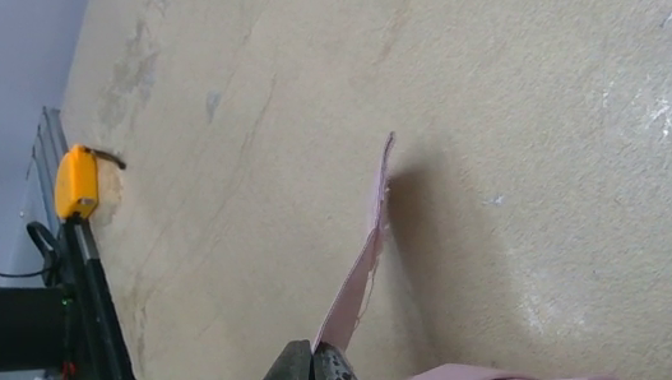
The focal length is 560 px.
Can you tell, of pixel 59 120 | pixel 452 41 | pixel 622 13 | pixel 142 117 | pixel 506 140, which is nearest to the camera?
pixel 622 13

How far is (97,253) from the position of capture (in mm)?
441

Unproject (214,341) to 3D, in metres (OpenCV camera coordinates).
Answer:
(-0.060, 0.075, 0.270)

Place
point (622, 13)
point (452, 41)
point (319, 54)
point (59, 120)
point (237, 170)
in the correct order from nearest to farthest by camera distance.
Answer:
1. point (622, 13)
2. point (452, 41)
3. point (319, 54)
4. point (237, 170)
5. point (59, 120)

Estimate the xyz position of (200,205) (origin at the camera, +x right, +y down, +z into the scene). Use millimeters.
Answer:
(-74, 9, 300)

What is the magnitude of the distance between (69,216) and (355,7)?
354mm

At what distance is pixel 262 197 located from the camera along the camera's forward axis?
0.822ft

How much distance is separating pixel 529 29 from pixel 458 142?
0.119 ft

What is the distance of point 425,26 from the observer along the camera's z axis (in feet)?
0.601

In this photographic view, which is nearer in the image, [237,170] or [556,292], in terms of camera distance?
[556,292]

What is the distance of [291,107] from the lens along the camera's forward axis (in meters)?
0.240

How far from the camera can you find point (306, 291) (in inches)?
8.49

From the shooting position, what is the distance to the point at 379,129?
0.195 m

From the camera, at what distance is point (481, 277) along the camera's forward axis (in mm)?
154

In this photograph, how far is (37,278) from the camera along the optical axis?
0.594m

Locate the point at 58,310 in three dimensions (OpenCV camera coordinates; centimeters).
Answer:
(-21.2, 9.2, 41.2)

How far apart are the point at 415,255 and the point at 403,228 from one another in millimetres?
10

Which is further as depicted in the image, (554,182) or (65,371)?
(65,371)

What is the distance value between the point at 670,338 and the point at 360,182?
108 millimetres

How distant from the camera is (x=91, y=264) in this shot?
437 mm

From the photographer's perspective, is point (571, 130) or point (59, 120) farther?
point (59, 120)

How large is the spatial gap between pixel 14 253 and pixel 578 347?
73.7cm

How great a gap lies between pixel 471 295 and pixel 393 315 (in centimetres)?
3.2
